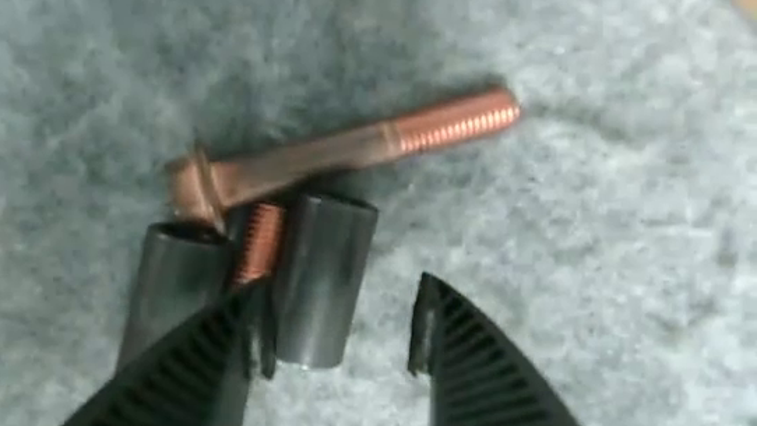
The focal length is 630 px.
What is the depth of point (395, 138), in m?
0.13
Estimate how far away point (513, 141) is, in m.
0.14
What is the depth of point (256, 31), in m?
0.13
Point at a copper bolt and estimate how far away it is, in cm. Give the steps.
Pixel: (206, 189)
Endpoints: (170, 196), (500, 130)
Size in pixels = √((500 - 170)² + (196 - 130)²) = 337 px
Physical size ≈ 7.0 cm
Depth = focal length · physical size / size in pixels = 630 · 7.0 / 337 = 13.1 cm
